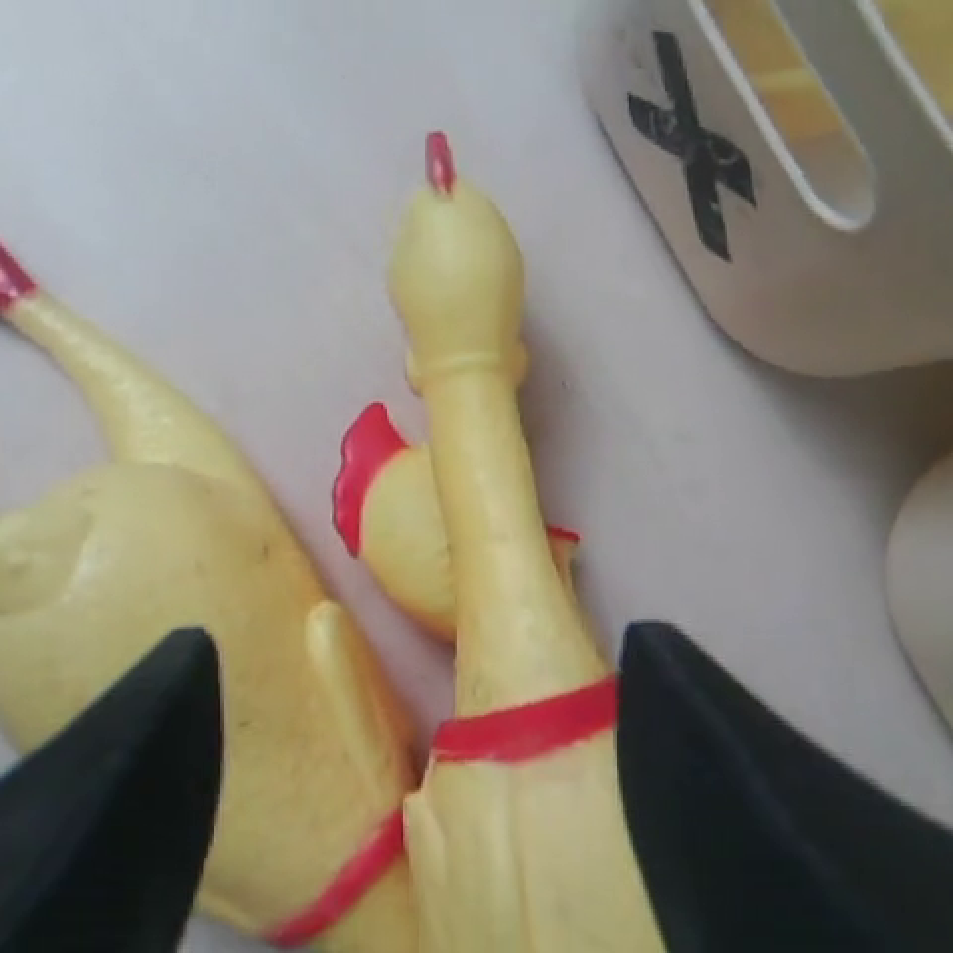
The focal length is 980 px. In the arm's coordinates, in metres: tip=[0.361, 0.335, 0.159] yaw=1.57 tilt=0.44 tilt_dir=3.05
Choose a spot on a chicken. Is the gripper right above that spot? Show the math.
Chicken: at (167, 537)
Spot straight below the gripper: (385, 593)
Error right in the image: about -0.052 m
Error up in the image: about 0.015 m
Image right, in the arm's axes = (cos(yaw), sin(yaw)) = (cos(1.57), sin(1.57)) = (0.001, 1.000)
Image up, in the arm's axes = (-sin(yaw), cos(yaw)) = (-1.000, 0.001)
Move = error right * image right + error up * image up = -0.052 * (0.001, 1.000) + 0.015 * (-1.000, 0.001) = (-0.015, -0.052) m
Target = tip + move = (0.361, 0.335) + (-0.015, -0.052) = (0.346, 0.283) m
Length of the move = sqrt((-0.015)^2 + (-0.052)^2) = 0.054 m
Lined up (within 0.02 m)? 0.054 >= 0.02, so no
